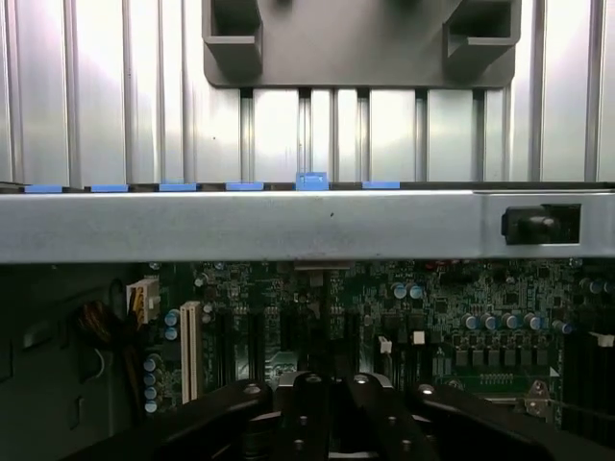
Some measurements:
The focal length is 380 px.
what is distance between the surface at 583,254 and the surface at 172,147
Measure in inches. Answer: 9.3 in
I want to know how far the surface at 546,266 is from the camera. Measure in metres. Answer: 0.242 m
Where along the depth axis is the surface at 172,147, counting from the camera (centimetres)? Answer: 25.6 cm
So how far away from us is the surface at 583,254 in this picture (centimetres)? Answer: 9.3 cm
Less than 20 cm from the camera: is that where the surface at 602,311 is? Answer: No
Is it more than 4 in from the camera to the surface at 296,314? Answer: Yes
